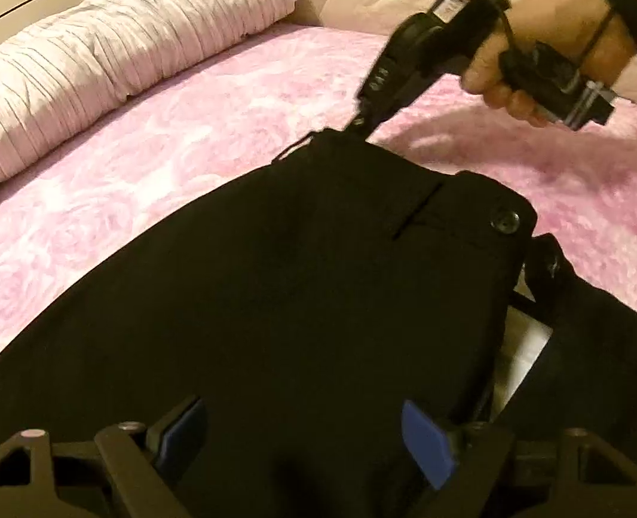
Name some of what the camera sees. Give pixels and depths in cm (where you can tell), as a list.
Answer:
- waistband button (506,222)
- black trousers (293,298): 25.6 cm

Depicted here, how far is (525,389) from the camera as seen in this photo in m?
0.189

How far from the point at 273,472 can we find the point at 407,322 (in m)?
0.103

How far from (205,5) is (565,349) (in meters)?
0.640

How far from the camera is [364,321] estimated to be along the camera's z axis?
0.237 m

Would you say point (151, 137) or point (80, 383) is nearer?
point (80, 383)

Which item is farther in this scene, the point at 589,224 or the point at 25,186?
the point at 25,186

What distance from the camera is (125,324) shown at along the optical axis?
0.260 meters

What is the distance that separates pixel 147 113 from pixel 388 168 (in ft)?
1.257

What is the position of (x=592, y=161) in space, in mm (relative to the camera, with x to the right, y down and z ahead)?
(233, -88, 322)

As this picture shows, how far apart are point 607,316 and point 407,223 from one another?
0.137 metres

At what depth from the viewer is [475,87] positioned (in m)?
0.269

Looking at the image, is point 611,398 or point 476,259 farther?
point 476,259

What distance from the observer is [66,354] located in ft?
0.820

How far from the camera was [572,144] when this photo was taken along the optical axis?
0.343 m

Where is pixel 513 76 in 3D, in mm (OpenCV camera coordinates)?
(124, -119, 250)

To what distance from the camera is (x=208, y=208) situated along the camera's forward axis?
12.73 inches

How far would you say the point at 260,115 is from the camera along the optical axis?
467mm
